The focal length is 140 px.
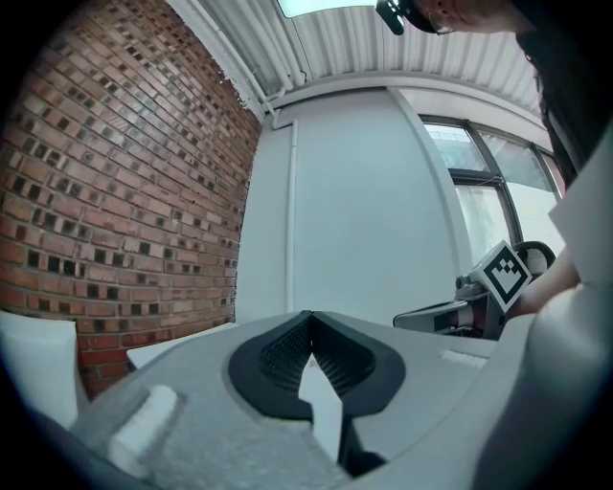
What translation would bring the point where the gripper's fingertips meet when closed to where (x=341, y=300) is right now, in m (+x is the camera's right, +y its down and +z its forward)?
(0.154, 0.252, 0.581)

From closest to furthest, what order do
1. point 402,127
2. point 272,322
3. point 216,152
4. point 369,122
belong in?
point 272,322 → point 216,152 → point 402,127 → point 369,122

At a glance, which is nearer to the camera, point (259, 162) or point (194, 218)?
point (194, 218)

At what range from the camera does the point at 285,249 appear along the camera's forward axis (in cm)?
82.5

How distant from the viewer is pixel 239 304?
0.834 m

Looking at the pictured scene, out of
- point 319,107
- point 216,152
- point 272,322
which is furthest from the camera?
point 319,107

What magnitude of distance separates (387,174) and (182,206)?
3.683 feet

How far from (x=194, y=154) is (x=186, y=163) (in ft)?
0.273

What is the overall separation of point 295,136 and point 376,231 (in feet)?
3.167

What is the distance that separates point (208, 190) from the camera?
0.699 meters

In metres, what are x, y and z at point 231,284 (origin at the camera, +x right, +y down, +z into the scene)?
(-0.500, 0.288, 0.838)

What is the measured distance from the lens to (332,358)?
72mm

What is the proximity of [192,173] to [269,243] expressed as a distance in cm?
59.1

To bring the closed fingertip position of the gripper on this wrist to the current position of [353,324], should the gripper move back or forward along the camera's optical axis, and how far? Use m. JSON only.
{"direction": "back", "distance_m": 0.031}

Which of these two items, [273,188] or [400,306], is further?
[273,188]

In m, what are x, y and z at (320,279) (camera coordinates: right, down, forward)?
(0.058, 0.211, 0.743)

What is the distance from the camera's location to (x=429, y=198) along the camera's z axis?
664 mm

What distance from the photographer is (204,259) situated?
0.670 metres

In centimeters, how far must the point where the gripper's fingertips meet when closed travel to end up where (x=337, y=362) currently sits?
4.6

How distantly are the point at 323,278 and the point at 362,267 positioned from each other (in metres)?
0.211

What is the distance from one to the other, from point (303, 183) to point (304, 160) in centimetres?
20.3

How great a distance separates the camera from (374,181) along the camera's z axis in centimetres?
77.8

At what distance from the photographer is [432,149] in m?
0.667

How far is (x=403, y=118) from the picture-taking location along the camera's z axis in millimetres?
817

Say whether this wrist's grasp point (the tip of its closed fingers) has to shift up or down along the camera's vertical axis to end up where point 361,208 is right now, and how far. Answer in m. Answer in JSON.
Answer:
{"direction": "up", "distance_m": 0.231}

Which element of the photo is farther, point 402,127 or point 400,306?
point 402,127

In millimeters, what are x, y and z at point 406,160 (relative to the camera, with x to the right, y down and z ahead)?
(617, -507, 748)
